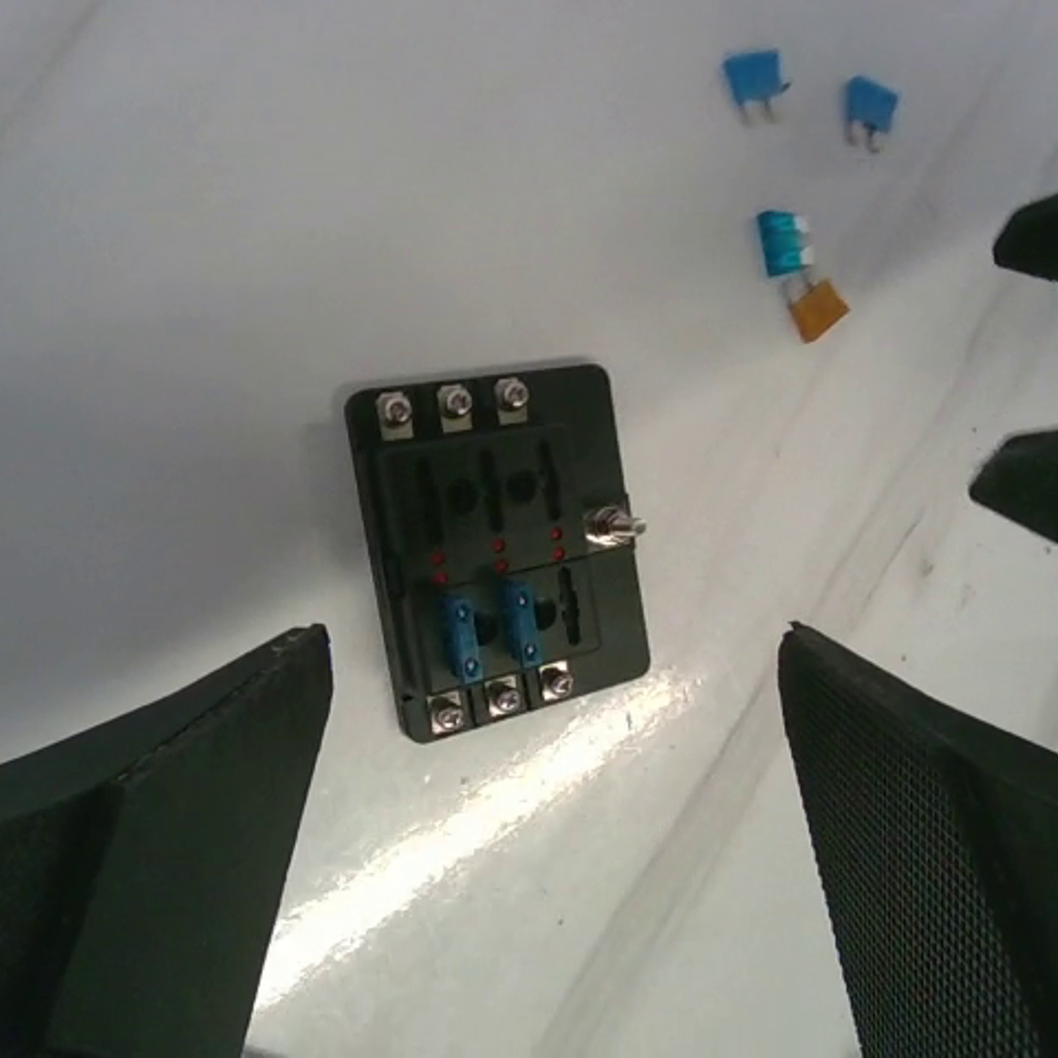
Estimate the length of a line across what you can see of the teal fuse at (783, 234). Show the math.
Physical size: about 1.9 cm
Endpoints: (779, 211), (790, 274)
Size in the image = sqrt((790 - 779)^2 + (274 - 211)^2) = 64 px
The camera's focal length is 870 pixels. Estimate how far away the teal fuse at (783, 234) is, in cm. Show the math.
Depth = focal length * physical size / size in the image = 870 * 1.9 / 64 = 25.8 cm
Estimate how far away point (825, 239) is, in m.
0.27
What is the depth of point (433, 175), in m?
0.21
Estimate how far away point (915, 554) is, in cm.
29.0
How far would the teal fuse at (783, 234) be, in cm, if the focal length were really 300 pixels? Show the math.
Depth = focal length * physical size / size in the image = 300 * 1.9 / 64 = 8.9 cm
